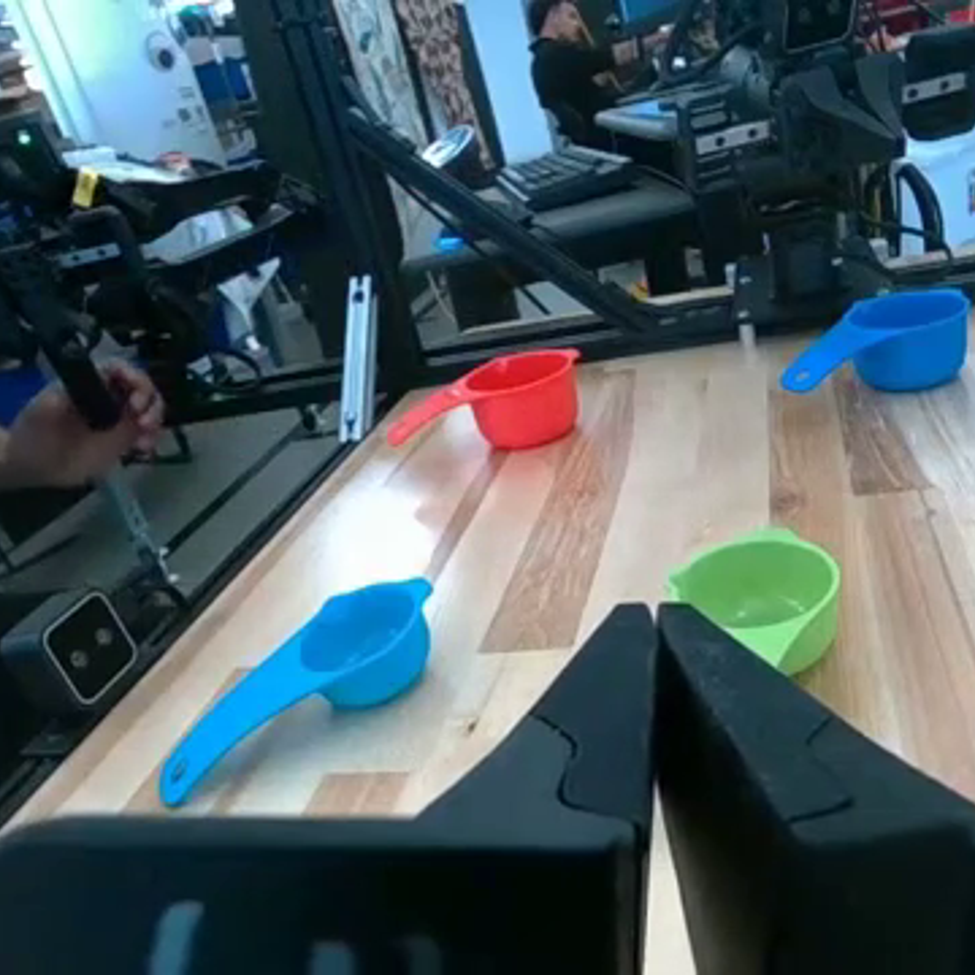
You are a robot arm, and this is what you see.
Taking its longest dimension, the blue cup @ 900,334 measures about 97 millimeters.
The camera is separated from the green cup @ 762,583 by 381 millimeters.
